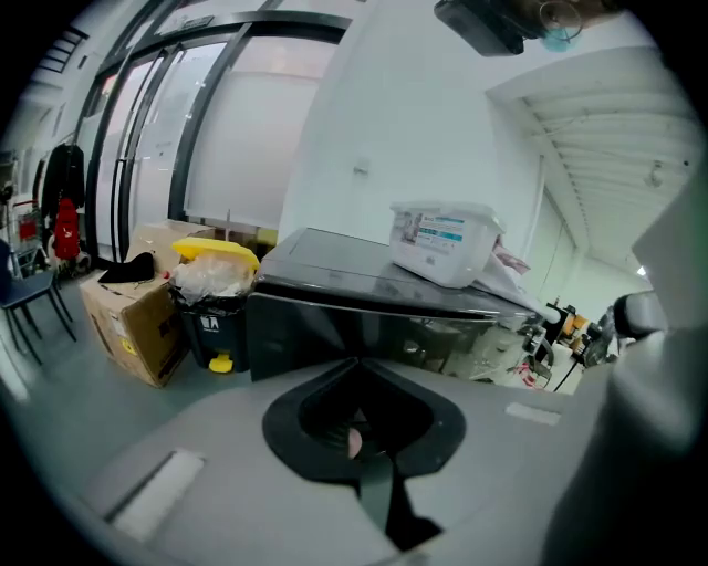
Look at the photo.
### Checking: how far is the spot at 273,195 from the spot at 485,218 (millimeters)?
around 1237 mm

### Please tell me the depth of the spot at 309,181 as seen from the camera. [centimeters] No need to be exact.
around 79 cm

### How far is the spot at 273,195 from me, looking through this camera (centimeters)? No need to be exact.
around 102 cm

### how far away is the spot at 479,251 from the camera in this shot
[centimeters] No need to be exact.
around 16 cm

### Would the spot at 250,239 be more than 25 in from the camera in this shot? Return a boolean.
true

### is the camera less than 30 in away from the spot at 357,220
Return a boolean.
false

